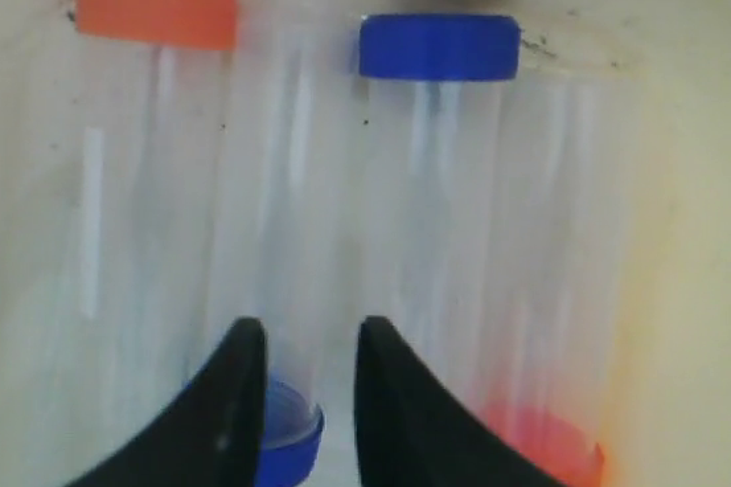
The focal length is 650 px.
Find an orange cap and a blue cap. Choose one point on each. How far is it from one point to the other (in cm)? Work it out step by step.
Orange cap: pixel (128, 7), depth: about 13.8 cm
Blue cap: pixel (402, 46), depth: about 13.5 cm
Offset in the image plane: about 5.8 cm
Depth offset = 13.8 - 13.5 = 0.3 cm
Total distance = sqrt(offset in the image plane^2 + depth offset^2) = sqrt(5.8^2 + 0.3^2) = 5.8 cm
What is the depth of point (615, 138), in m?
0.158
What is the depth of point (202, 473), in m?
0.070
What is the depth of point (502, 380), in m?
0.175
